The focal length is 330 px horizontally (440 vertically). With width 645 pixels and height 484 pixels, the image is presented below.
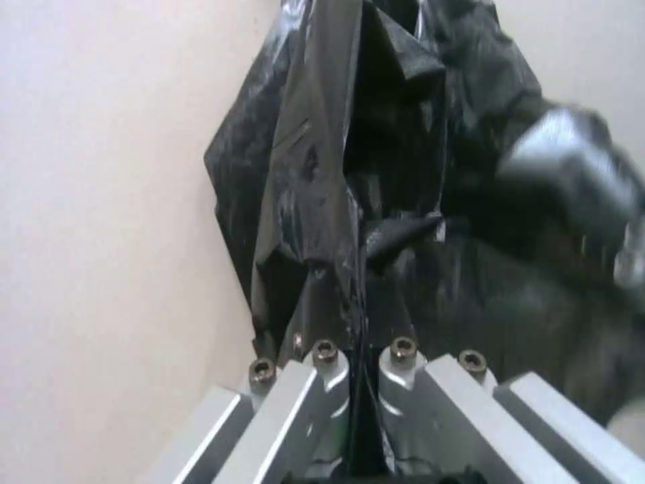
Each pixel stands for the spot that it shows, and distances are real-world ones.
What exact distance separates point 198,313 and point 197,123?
0.117 meters

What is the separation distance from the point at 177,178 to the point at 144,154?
0.026 m

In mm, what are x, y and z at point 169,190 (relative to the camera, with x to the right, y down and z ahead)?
(-119, -33, 254)

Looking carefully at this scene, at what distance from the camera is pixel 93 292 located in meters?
0.251

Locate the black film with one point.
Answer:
[363,283]

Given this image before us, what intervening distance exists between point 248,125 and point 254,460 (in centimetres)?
20.8

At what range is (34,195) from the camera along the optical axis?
8.98 inches

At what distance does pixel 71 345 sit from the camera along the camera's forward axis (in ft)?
0.830

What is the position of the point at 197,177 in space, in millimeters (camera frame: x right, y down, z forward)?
(-99, -41, 259)

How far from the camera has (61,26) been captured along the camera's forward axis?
214mm

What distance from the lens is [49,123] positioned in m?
0.223

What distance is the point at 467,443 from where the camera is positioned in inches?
2.83

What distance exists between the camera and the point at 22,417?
0.830ft

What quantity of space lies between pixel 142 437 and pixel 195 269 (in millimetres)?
124

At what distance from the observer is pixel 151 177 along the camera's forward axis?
249 millimetres
